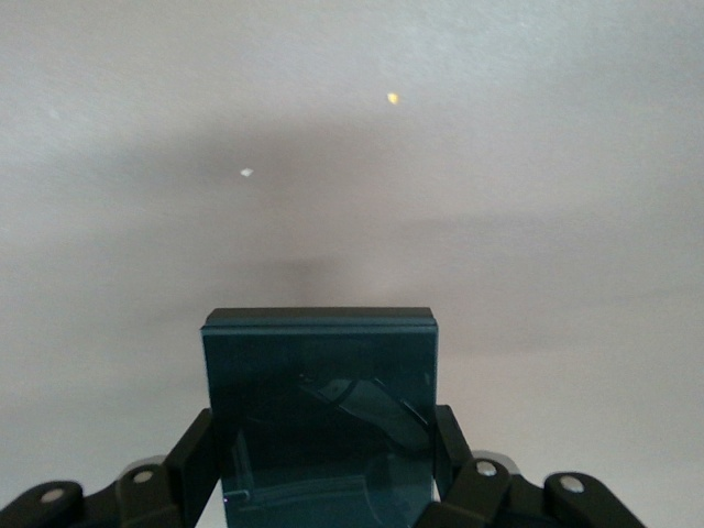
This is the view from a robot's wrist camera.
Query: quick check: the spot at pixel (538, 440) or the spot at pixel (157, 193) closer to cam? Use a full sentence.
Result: Looking at the spot at pixel (538, 440) and the spot at pixel (157, 193), the camera sits closer to the spot at pixel (157, 193).
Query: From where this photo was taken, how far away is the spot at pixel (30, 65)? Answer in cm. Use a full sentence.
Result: Along the camera's viewing axis, the spot at pixel (30, 65) is 20.1 centimetres out.
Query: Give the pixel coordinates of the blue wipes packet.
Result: I don't see a blue wipes packet.
